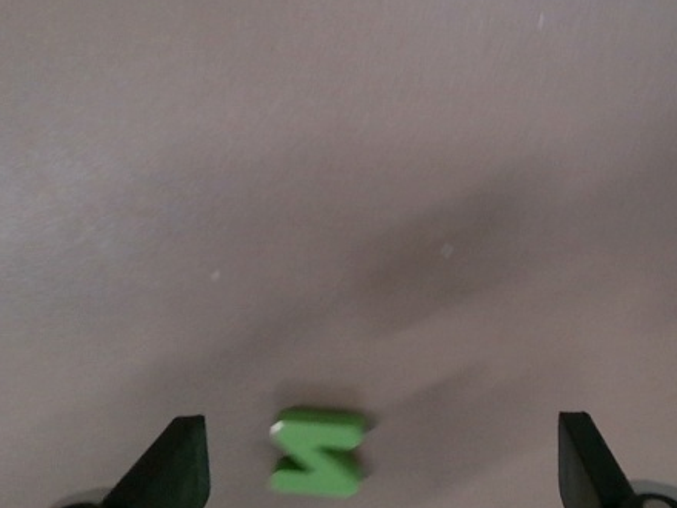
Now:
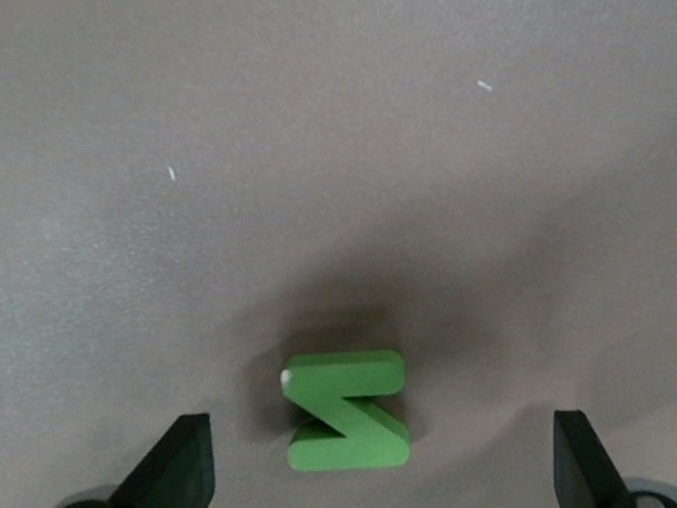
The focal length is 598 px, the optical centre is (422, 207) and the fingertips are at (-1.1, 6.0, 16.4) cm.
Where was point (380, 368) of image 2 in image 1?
[347, 430]
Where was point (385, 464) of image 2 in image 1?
[338, 496]
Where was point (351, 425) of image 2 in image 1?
[318, 467]
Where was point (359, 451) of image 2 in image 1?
[320, 485]
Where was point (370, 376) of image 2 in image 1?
[337, 435]
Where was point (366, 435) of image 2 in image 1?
[327, 475]
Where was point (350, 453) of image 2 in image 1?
[314, 485]
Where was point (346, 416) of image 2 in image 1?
[315, 461]
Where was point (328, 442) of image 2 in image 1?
[300, 475]
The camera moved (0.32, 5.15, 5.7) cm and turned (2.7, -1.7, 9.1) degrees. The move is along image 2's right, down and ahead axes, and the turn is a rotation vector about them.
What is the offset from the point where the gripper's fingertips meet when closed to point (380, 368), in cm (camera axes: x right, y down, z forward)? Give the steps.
In image 1: (347, 430)
Lens distortion: small
Without the rotation = (347, 430) rotated by (-2.7, 1.7, -9.1) degrees = (403, 470)
Parallax in y = 470 - 368 = 102 px
Pixels from centre = 470 - 207 = 263 px
Depth = (focal length * move down - pixels from centre * move ahead) / parallax = (598 * 5.15 - 263 * 5.7) / 102 = (3079.7 - 1499.1) / 102 = 1580.6 / 102 = 15.5 cm
Right of the camera = (x - centre x) * depth / focal length = (380 - 422) * 15.5 / 598 = -1.1 cm
Down from the camera = (y - centre y) * depth / focal length = (368 - 207) * 15.5 / 598 = 4.2 cm
Offset = (right, down, depth) - fingertips = (-1.1, 4.2, 15.5) - (-1.1, 6.0, 16.4) = (0.0, -1.8, -0.9) cm
If I closed now, would that point be between the fingertips? no
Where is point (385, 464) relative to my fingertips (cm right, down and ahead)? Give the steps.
In image 1: (338, 496)
Lens distortion: small
Without the rotation = (338, 496) rotated by (-2.7, 1.7, -9.1) degrees = (404, 539)
Parallax in y = 539 - 464 = 75 px
Pixels from centre = 539 - 207 = 332 px
Depth = (focal length * move down - pixels from centre * move ahead) / parallax = (598 * 5.15 - 332 * 5.7) / 75 = (3079.7 - 1892.4) / 75 = 1187.3 / 75 = 15.8 cm
Right of the camera = (x - centre x) * depth / focal length = (385 - 422) * 15.8 / 598 = -1.0 cm
Down from the camera = (y - centre y) * depth / focal length = (464 - 207) * 15.8 / 598 = 6.8 cm
Offset = (right, down, depth) - fingertips = (-1.0, 6.8, 15.8) - (-1.1, 6.0, 16.4) = (0.1, 0.8, -0.6) cm
If I closed now, would that point be between the fingertips? yes
